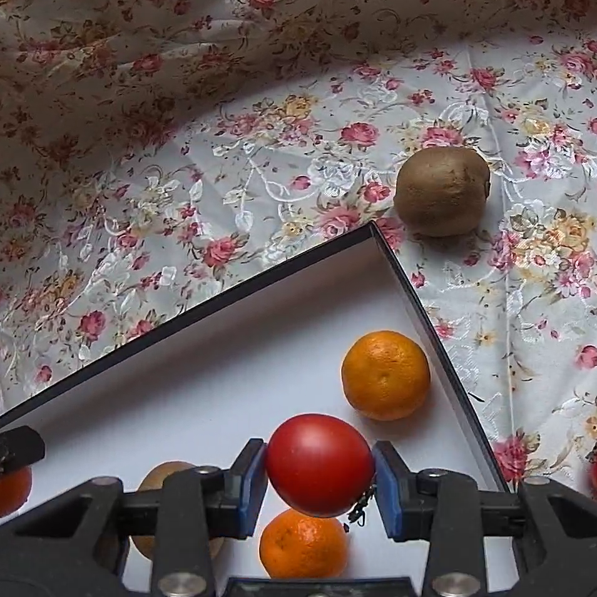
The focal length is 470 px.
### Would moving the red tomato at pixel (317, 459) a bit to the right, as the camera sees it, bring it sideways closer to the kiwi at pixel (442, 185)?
yes

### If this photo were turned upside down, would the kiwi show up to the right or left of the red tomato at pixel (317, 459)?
left

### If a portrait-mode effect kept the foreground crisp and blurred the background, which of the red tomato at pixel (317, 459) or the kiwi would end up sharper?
the red tomato

